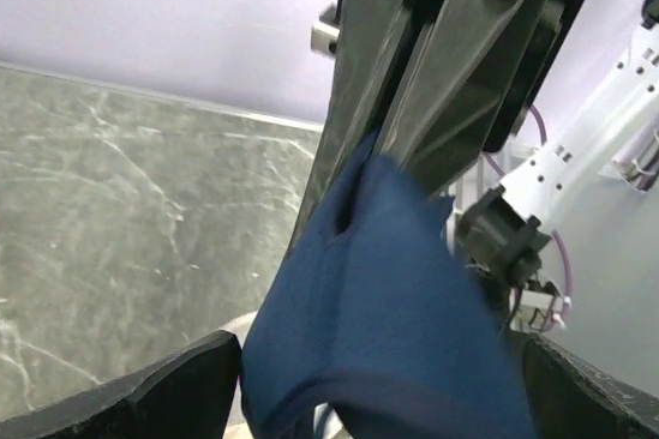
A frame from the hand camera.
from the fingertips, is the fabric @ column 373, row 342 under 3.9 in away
yep
